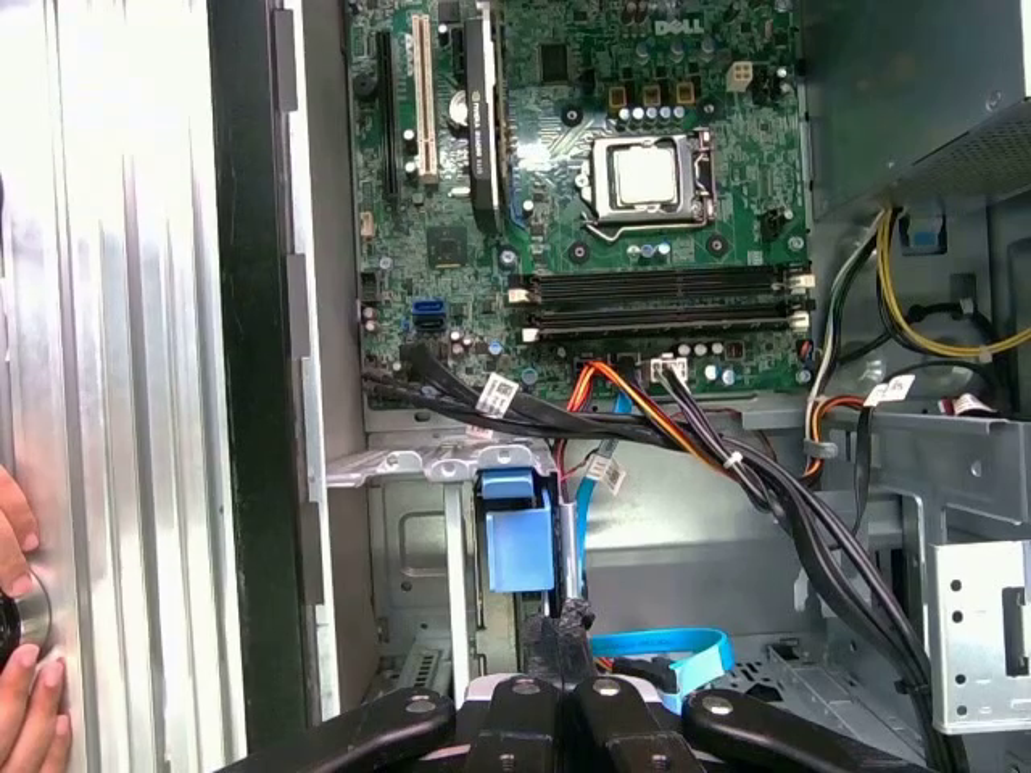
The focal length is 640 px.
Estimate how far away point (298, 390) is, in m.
0.194
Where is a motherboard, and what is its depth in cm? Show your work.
Location: (577, 168)
Edge pixels: (358, 199), (804, 199)
Size in pixels = 804 - 358 = 446 px
True size ~ 24.5 cm
Depth = focal length * true size / size in pixels = 640 * 24.5 / 446 = 35.2 cm
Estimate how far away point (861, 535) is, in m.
0.297
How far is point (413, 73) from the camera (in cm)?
34.4
